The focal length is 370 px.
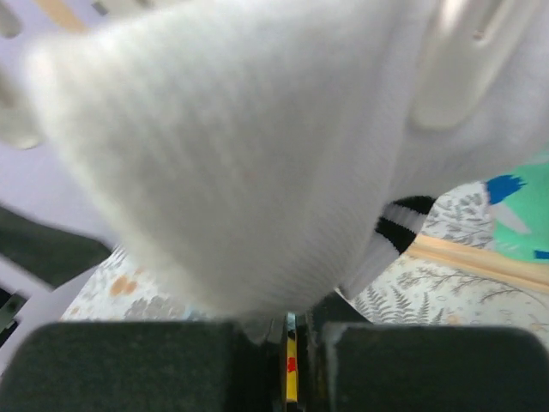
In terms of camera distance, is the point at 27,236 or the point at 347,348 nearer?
the point at 347,348

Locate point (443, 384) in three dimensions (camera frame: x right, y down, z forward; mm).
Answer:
(14, 15, 29)

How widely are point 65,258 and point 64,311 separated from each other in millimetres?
724

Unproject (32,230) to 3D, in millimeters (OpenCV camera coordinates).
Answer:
(-139, 14, 220)

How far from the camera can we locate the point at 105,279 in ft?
2.629

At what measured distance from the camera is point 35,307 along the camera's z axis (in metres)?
0.808

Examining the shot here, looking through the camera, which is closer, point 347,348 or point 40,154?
point 347,348

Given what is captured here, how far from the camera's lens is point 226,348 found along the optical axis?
0.033 meters

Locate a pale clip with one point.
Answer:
(473,60)

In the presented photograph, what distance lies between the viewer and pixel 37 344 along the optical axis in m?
0.034

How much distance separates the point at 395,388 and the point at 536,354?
1.3cm

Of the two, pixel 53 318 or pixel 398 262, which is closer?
pixel 398 262

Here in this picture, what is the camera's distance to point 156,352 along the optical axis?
0.033 meters

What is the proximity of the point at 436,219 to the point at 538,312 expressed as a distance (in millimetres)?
164

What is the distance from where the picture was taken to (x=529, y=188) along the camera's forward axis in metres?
0.290

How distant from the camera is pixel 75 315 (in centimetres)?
77.8

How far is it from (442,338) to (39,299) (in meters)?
0.956

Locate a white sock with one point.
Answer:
(271, 154)

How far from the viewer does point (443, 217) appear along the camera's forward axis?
0.481 m
